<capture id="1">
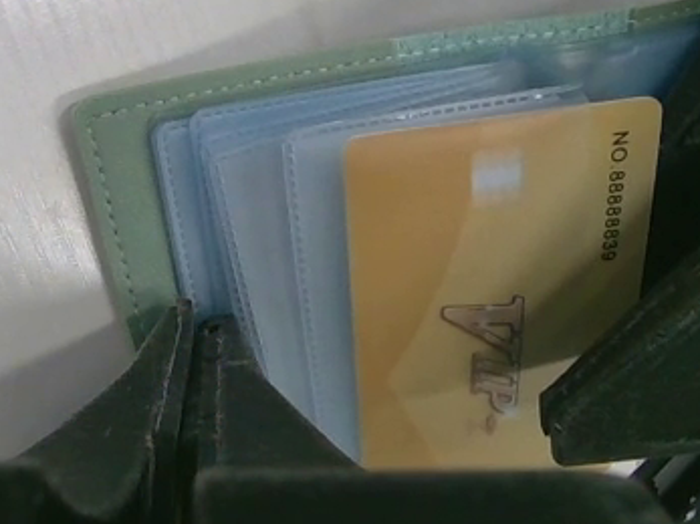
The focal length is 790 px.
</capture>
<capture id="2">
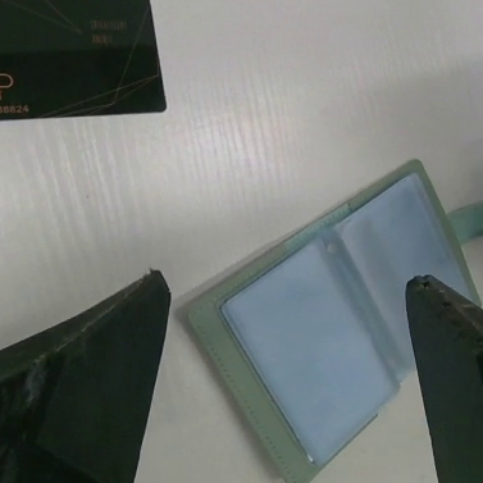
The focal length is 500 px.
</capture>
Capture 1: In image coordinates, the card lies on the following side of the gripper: right.
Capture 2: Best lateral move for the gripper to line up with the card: left.
